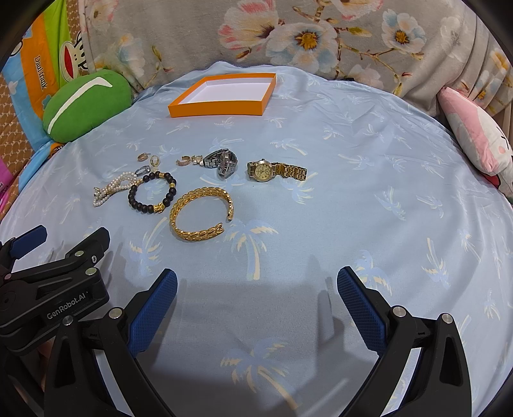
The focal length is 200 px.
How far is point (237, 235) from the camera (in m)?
0.16
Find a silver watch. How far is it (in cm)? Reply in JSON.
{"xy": [223, 164], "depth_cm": 20.2}
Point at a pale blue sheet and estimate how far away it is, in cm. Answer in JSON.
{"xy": [369, 199], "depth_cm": 18.6}
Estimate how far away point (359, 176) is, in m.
0.21
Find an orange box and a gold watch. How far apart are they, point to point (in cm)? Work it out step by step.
Orange box: at (218, 107), depth ≈ 34.0 cm
Gold watch: at (276, 170), depth ≈ 20.8 cm
Gap across the image ≈ 18.7 cm
Depth gap = 34.0 - 20.8 = 13.2 cm
Distance = √(gap across the image² + depth gap²) = √(18.7² + 13.2²) = 22.9 cm
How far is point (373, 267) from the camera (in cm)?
13.5
